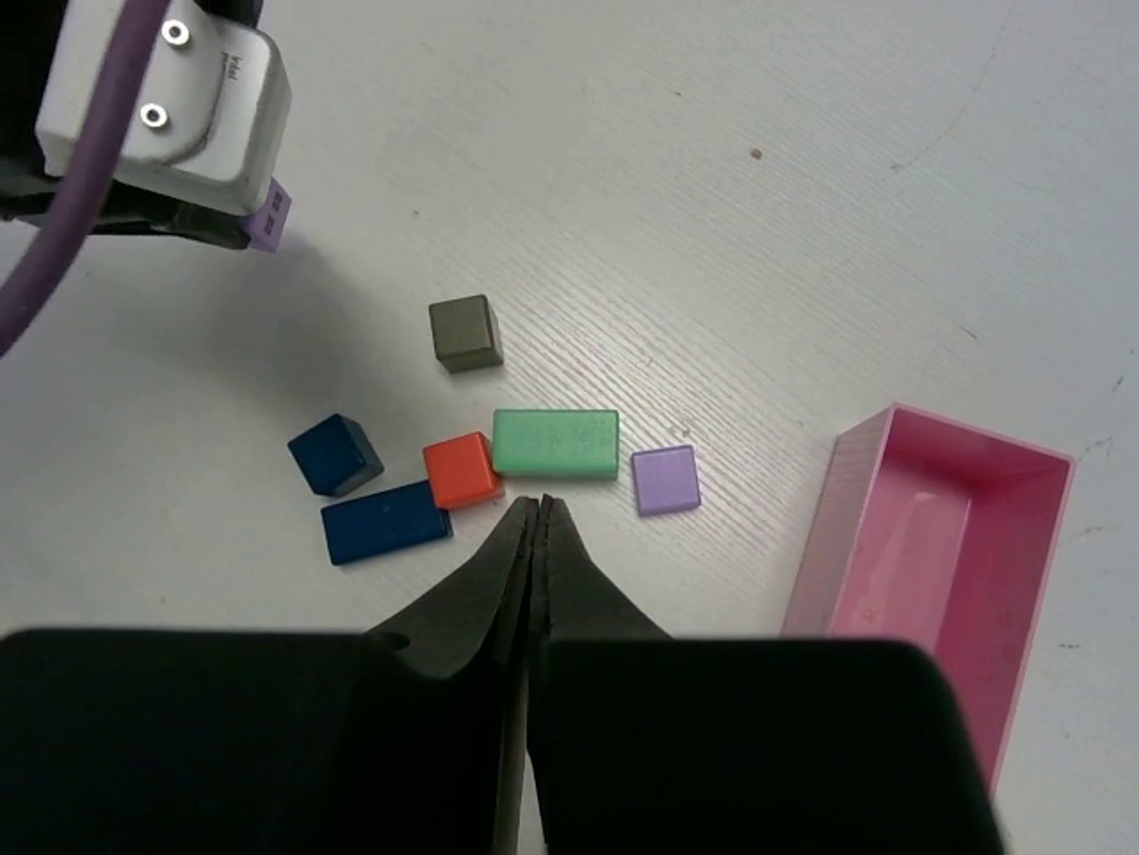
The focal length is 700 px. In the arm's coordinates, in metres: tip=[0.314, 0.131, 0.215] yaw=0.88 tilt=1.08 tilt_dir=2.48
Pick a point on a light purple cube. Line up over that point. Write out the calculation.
Light purple cube: at (666, 480)
Where the gripper would land: (581, 549)
Gap right in the image ≈ 0.042 m
Gap up in the image ≈ 0.032 m
Image right, in the arm's axes = (cos(yaw), sin(yaw)) = (cos(0.88), sin(0.88)) = (0.637, 0.771)
Image up, in the arm's axes = (-sin(yaw), cos(yaw)) = (-0.771, 0.637)
Move = gap right × image right + gap up × image up = 0.042 × (0.637, 0.771) + 0.032 × (-0.771, 0.637) = (0.002, 0.053) m
New position = tip + move = (0.314, 0.131) + (0.002, 0.053) = (0.316, 0.184) m
Length of the move = √(0.002² + 0.053²) = 0.053 m
Already lined up (within 0.02 m)? 0.053 ≥ 0.02, so no
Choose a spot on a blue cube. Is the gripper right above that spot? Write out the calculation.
Blue cube: at (335, 451)
Where the gripper would land: (581, 549)
Gap right in the image ≈ -0.116 m
Gap up in the image ≈ 0.044 m
Image right, in the arm's axes = (cos(yaw), sin(yaw)) = (cos(0.88), sin(0.88)) = (0.637, 0.771)
Image up, in the arm's axes = (-sin(yaw), cos(yaw)) = (-0.771, 0.637)
Move = gap right × image right + gap up × image up = -0.116 × (0.637, 0.771) + 0.044 × (-0.771, 0.637) = (-0.108, -0.061) m
New position = tip + move = (0.314, 0.131) + (-0.108, -0.061) = (0.206, 0.070) m
Length of the move = √((-0.108)² + (-0.061)²) = 0.124 m
Lined up (within 0.02 m)? 0.124 ≥ 0.02, so no
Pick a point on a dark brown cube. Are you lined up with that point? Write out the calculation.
Dark brown cube: at (463, 332)
Where the gripper would land: (581, 549)
Gap right in the image ≈ -0.056 m
Gap up in the image ≈ 0.102 m
Image right, in the arm's axes = (cos(yaw), sin(yaw)) = (cos(0.88), sin(0.88)) = (0.637, 0.771)
Image up, in the arm's axes = (-sin(yaw), cos(yaw)) = (-0.771, 0.637)
Move = gap right × image right + gap up × image up = -0.056 × (0.637, 0.771) + 0.102 × (-0.771, 0.637) = (-0.114, 0.022) m
New position = tip + move = (0.314, 0.131) + (-0.114, 0.022) = (0.200, 0.153) m
Length of the move = √((-0.114)² + 0.022²) = 0.116 m
Lined up (within 0.02 m)? 0.116 ≥ 0.02, so no
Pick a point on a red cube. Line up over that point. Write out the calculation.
Red cube: at (463, 469)
Where the gripper would land: (581, 549)
Gap right in the image ≈ -0.054 m
Gap up in the image ≈ 0.036 m
Image right, in the arm's axes = (cos(yaw), sin(yaw)) = (cos(0.88), sin(0.88)) = (0.637, 0.771)
Image up, in the arm's axes = (-sin(yaw), cos(yaw)) = (-0.771, 0.637)
Move = gap right × image right + gap up × image up = -0.054 × (0.637, 0.771) + 0.036 × (-0.771, 0.637) = (-0.062, -0.019) m
New position = tip + move = (0.314, 0.131) + (-0.062, -0.019) = (0.252, 0.112) m
Length of the move = √((-0.062)² + (-0.019)²) = 0.065 m
Already lined up (within 0.02 m)? 0.065 ≥ 0.02, so no
